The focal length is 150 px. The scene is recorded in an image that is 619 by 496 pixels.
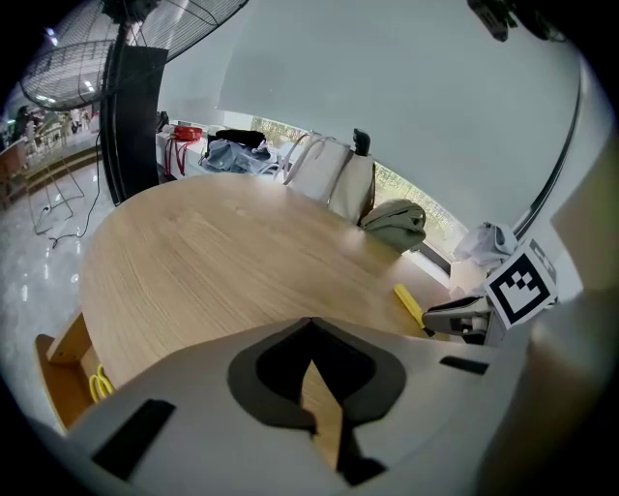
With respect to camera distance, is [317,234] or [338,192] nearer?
[317,234]

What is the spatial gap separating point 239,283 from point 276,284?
4.5 cm

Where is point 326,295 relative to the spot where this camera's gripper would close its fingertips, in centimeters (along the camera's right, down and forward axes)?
(1.7, 1.3, 8.5)

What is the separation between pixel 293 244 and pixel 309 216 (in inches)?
4.72

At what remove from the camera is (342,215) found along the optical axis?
0.430 meters

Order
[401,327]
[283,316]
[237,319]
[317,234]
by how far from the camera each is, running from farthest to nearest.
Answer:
[317,234] → [401,327] → [283,316] → [237,319]

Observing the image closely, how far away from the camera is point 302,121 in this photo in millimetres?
522

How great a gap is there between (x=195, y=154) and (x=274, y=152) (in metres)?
0.474

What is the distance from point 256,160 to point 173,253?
53.1 cm

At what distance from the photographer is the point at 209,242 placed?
0.610 feet

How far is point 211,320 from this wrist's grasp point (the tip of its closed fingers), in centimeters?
10.7

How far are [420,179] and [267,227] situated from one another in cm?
61.4

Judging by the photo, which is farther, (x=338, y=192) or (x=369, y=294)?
(x=338, y=192)

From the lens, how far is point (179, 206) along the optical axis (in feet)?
0.688

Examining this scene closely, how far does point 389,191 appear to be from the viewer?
57.9 cm

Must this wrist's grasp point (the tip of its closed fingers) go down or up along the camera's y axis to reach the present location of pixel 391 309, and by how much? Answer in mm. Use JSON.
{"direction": "down", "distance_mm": 50}

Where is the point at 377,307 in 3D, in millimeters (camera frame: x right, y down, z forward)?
(110, 95, 209)

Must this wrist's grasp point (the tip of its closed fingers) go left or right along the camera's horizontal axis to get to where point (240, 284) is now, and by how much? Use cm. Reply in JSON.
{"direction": "left", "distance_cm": 8.9}

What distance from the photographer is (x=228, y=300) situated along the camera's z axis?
14.3cm

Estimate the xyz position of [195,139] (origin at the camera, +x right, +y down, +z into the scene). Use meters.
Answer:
(-0.799, -0.774, 0.735)

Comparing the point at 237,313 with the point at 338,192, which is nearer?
the point at 237,313

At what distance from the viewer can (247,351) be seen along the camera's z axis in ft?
0.204

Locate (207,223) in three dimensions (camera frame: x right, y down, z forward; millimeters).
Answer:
(-165, -40, 210)

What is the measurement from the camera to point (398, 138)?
425 mm

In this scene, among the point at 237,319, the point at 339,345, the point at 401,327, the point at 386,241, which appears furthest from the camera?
the point at 386,241

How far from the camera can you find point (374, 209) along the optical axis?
0.437m

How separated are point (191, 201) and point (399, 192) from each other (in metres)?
0.726
